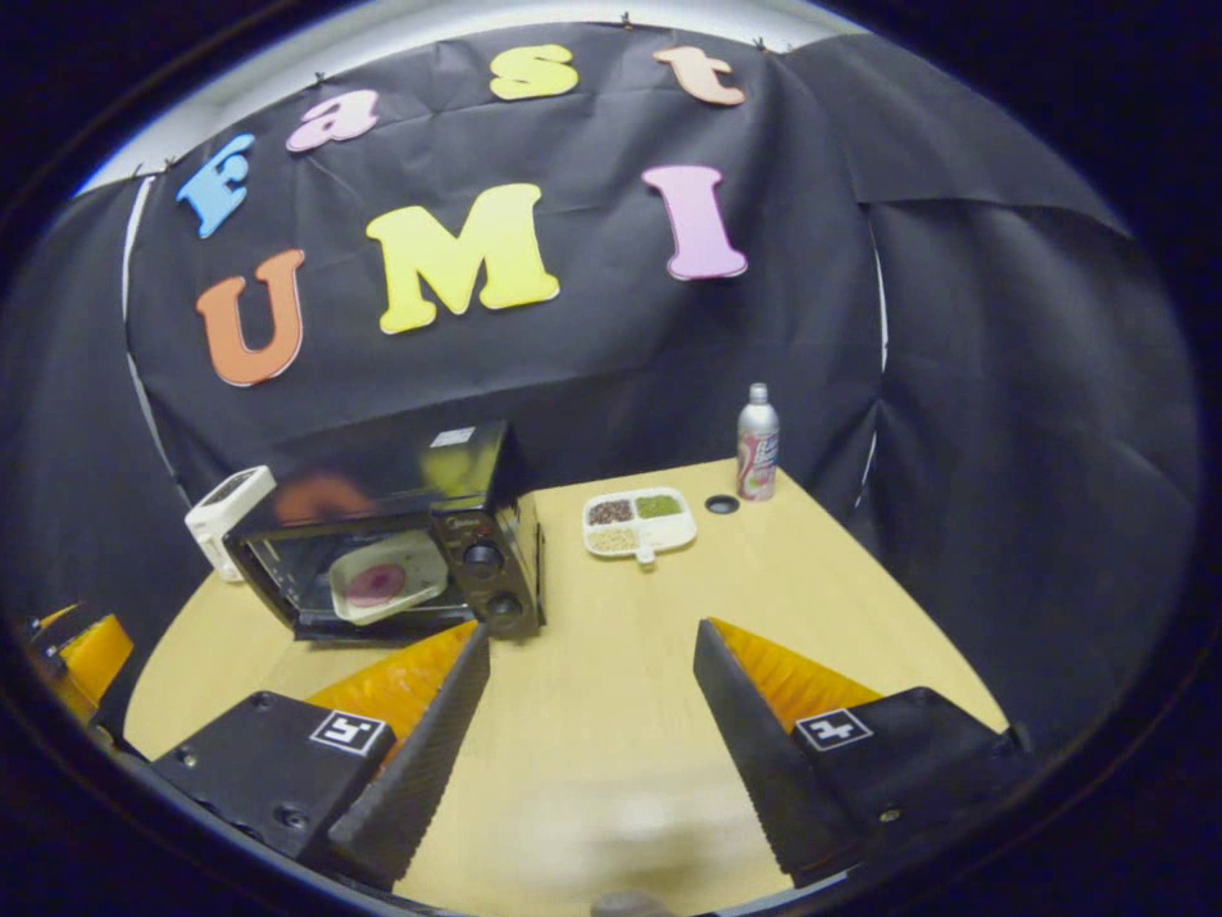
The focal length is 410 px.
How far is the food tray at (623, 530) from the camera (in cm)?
59.8
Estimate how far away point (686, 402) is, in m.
0.759
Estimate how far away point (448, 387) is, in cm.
71.4
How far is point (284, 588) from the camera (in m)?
0.388
